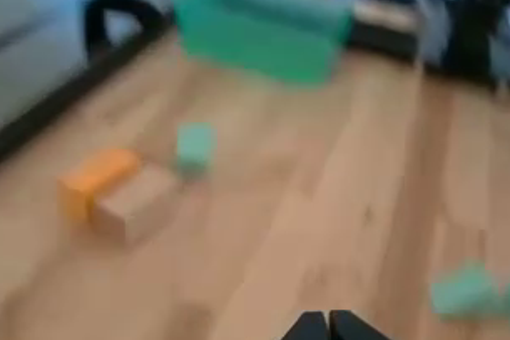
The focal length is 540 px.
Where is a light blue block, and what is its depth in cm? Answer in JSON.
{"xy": [465, 295], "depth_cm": 38.6}
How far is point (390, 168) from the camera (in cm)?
52.2
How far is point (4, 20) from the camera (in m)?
2.516
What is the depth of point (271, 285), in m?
0.393
